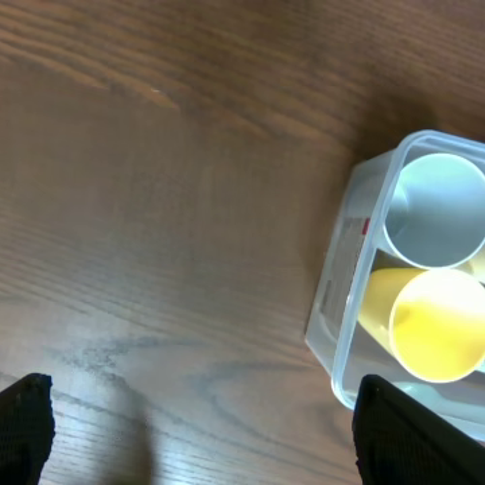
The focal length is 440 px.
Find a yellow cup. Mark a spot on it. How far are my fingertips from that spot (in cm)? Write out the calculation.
Where the fingertips would meet: at (192, 397), depth: about 9.5 cm
Yellow cup: at (429, 314), depth: about 32.2 cm
Ahead = object depth - fingertip depth = 32.2 - 9.5 = 22.7 cm
Right of the fingertips: about 17.3 cm
Down from the fingertips: about 1.9 cm
Distance = sqrt(ahead^2 + right^2 + down^2) = sqrt(22.7^2 + 17.3^2 + 1.9^2) = 28.6 cm
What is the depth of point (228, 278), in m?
0.367
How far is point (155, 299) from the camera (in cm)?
36.4
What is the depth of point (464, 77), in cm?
36.8
